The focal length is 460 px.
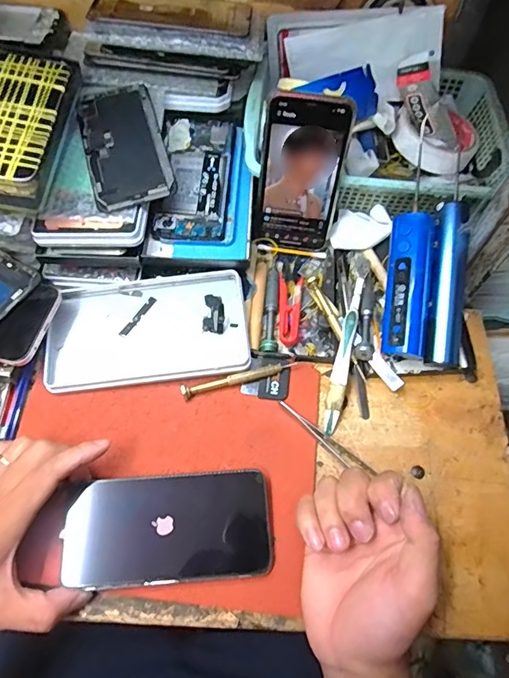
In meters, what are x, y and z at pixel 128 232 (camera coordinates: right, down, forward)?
(-0.114, -0.097, 0.412)

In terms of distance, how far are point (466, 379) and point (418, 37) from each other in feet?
1.129

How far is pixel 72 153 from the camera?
438 millimetres

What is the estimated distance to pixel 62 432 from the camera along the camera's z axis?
1.286 feet

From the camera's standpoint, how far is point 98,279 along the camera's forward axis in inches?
17.93

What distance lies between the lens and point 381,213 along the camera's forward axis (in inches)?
18.77

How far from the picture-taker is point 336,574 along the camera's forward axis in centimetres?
32.2

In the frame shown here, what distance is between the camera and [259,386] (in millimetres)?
413

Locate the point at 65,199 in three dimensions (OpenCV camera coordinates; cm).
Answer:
(-17.2, -12.6, 41.4)

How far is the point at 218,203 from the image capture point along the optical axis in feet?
1.483

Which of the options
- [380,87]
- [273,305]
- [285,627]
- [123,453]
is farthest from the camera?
[380,87]

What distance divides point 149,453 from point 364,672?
0.708 feet

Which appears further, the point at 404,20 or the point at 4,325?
the point at 404,20

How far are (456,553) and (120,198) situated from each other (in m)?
0.409

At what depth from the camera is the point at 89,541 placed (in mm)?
347

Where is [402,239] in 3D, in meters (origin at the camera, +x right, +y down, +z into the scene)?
(0.135, -0.090, 0.416)

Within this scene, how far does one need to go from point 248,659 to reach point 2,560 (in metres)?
0.313

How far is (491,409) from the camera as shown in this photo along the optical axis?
41.3 centimetres

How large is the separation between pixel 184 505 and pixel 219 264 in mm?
220

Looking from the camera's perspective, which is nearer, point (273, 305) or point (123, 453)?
point (123, 453)

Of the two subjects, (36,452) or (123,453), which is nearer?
(36,452)

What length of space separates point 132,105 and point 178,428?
32.2cm

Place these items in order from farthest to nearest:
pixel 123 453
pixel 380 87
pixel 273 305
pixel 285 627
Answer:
1. pixel 380 87
2. pixel 273 305
3. pixel 123 453
4. pixel 285 627
